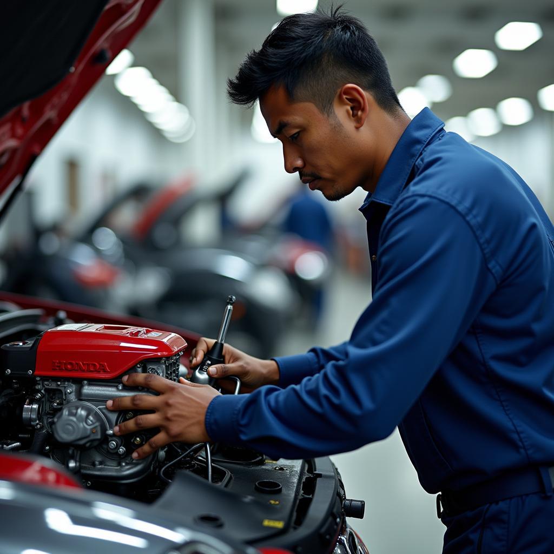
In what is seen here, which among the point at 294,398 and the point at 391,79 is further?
the point at 391,79

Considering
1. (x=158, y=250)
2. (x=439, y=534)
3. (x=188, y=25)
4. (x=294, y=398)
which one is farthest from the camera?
(x=188, y=25)

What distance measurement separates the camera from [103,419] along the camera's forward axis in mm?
1354

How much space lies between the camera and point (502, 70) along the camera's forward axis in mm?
13969

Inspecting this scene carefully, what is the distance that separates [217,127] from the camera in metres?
13.3

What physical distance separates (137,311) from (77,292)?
0.55 m

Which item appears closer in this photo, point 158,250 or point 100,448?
point 100,448

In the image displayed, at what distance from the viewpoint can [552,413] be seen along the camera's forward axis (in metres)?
1.21

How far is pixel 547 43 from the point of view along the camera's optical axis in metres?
11.8

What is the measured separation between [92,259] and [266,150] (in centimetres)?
1735

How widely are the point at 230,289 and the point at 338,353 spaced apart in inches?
128

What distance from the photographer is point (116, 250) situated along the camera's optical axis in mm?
6594

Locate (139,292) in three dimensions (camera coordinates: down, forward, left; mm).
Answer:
(138, 5473, 1232)

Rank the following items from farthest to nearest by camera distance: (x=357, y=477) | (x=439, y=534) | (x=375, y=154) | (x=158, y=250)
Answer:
1. (x=158, y=250)
2. (x=357, y=477)
3. (x=439, y=534)
4. (x=375, y=154)

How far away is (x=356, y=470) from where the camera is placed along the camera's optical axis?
3.37 m

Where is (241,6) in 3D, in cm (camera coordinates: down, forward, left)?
(-471, 1066, 62)

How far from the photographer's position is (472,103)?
18078 millimetres

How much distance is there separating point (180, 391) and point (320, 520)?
1.24ft

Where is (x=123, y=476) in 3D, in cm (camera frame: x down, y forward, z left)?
(44, 135, 34)

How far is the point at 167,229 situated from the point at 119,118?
41.5 feet

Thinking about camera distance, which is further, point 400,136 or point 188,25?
point 188,25

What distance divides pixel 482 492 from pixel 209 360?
0.71 meters

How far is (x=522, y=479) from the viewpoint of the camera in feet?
3.93
